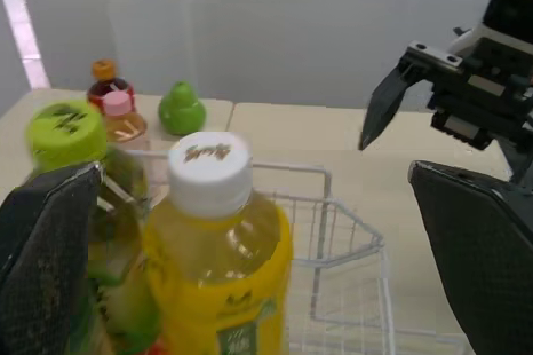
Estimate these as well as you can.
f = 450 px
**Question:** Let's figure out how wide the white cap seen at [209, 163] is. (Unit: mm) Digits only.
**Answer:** 30

